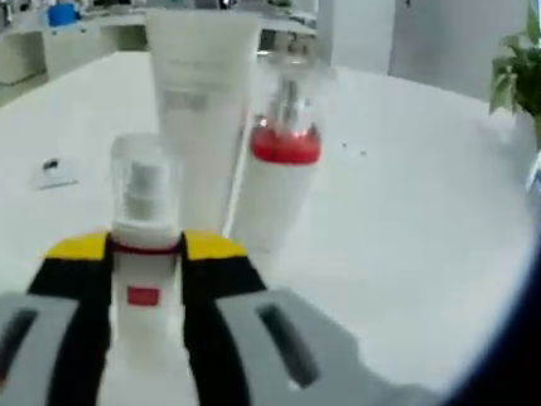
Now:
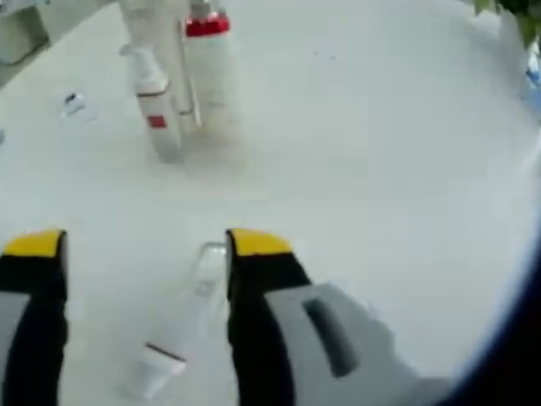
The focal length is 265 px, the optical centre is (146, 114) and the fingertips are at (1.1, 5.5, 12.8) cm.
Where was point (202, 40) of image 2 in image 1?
[280, 169]
